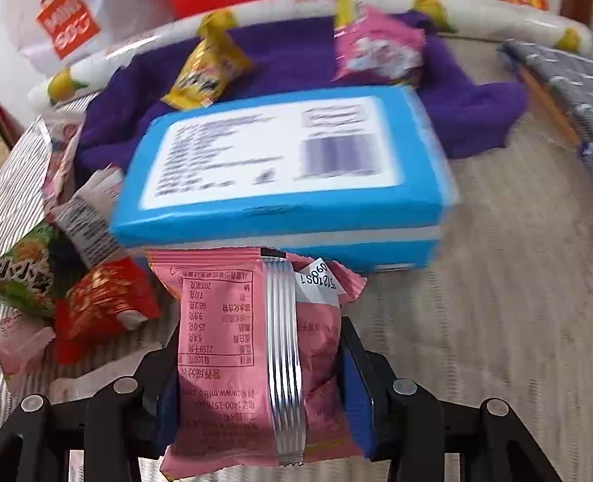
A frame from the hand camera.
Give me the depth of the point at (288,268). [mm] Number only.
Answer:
90
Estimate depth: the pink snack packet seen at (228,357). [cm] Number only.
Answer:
7.4
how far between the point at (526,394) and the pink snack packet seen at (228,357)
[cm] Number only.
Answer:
15.0
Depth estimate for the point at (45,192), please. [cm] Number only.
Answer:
19.5
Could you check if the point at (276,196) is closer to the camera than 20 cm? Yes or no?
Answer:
Yes
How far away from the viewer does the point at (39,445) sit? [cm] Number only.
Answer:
4.3
